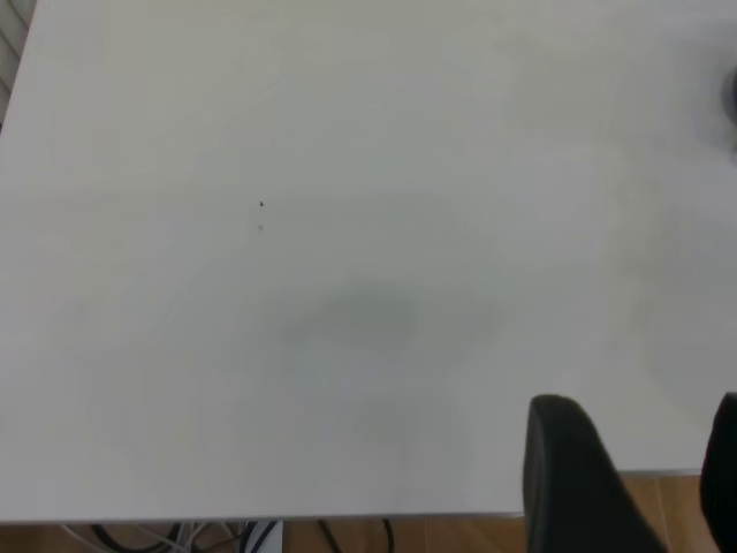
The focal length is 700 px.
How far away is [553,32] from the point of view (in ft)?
2.004

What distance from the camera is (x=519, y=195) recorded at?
543mm

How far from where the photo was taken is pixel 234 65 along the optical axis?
1.984ft

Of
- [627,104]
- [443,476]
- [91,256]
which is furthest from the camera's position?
[627,104]

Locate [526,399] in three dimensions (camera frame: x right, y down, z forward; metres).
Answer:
(0.101, 0.077, 0.475)

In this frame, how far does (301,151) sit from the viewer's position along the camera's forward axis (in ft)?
1.857

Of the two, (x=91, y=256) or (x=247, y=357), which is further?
(x=91, y=256)

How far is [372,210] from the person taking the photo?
1.777ft

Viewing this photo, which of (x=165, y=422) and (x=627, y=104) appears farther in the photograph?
(x=627, y=104)

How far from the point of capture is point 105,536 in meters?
1.455

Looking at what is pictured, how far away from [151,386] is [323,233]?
165mm

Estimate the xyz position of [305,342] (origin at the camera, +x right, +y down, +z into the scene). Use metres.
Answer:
(-0.050, 0.041, 0.498)

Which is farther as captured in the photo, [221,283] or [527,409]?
[221,283]

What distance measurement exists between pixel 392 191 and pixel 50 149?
278 mm

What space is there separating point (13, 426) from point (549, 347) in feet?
1.207

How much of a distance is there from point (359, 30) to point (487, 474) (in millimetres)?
390

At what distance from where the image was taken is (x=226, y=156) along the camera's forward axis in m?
0.566

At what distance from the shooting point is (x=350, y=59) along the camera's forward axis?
60.5 cm

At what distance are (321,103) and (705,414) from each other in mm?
371

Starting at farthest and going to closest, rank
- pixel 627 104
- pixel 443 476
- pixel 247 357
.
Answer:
pixel 627 104 > pixel 247 357 > pixel 443 476

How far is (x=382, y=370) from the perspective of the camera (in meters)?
0.487

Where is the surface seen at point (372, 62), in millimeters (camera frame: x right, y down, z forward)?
(-3, -189, 602)

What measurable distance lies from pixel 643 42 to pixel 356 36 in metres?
0.244
